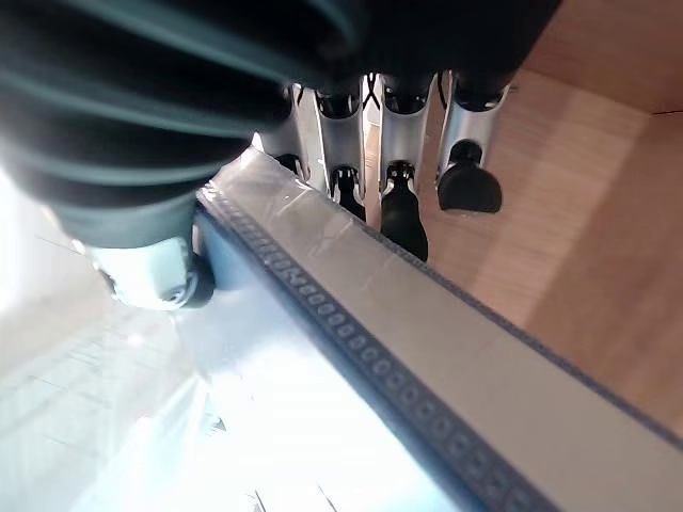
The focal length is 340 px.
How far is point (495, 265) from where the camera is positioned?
1.726 feet

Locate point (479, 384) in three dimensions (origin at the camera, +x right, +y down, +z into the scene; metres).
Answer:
(0.033, 0.024, 0.072)

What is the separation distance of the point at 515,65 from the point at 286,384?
0.356 ft

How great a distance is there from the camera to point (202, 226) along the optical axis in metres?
0.115

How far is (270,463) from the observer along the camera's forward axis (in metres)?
0.167

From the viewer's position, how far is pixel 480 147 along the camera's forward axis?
0.138m

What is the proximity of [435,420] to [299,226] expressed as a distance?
6.2 cm

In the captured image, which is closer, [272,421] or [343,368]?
[343,368]

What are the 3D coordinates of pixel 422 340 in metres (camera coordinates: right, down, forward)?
(0.023, 0.016, 0.080)

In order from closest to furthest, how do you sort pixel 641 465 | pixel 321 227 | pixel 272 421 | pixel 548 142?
pixel 641 465, pixel 321 227, pixel 272 421, pixel 548 142

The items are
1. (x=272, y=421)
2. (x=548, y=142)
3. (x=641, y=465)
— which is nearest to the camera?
(x=641, y=465)

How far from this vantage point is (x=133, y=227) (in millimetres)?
101

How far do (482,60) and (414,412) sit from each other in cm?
7.4

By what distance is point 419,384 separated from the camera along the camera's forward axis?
0.073 meters

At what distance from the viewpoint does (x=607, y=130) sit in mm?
440

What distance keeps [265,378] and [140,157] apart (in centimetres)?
8.8

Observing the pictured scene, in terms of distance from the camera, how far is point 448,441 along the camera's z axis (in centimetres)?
6.6

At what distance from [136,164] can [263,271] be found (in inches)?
1.52

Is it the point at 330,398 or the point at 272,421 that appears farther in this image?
the point at 272,421

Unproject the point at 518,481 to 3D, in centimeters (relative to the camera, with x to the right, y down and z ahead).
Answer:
(3.5, 3.8, 6.1)

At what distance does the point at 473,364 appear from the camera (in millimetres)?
75

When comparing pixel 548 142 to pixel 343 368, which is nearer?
pixel 343 368

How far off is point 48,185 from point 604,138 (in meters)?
0.588
